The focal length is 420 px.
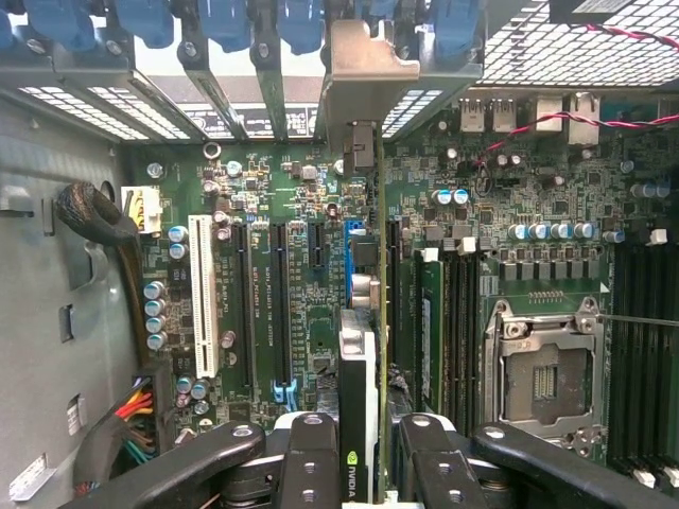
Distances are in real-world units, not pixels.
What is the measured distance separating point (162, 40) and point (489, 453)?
5.22 inches

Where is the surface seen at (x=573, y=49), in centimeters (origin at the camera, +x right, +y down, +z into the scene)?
(8.8, -7.9, 15.5)

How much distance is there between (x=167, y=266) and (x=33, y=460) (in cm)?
10.6

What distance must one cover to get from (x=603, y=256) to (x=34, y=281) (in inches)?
11.32

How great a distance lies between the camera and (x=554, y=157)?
0.789 feet

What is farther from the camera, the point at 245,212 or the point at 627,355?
the point at 627,355

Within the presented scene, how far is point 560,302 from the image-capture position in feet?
0.818

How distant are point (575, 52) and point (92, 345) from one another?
0.774 ft

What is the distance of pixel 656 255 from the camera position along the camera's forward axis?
245 millimetres

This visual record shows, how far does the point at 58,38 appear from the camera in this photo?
0.349 ft

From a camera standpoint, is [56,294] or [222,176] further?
[222,176]

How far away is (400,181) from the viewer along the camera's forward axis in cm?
23.5

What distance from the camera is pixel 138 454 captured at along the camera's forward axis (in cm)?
19.9

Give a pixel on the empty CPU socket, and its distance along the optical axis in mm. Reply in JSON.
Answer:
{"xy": [541, 375], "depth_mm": 250}

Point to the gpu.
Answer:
[366,351]

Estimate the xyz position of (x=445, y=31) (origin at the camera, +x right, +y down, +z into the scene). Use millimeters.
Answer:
(29, -62, 112)

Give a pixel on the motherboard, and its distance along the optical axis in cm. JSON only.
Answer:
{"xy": [266, 191], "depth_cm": 22.9}

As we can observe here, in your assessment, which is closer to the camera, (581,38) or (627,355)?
(581,38)

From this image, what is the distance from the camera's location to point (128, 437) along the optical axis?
0.613ft

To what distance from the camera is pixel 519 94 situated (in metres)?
0.209
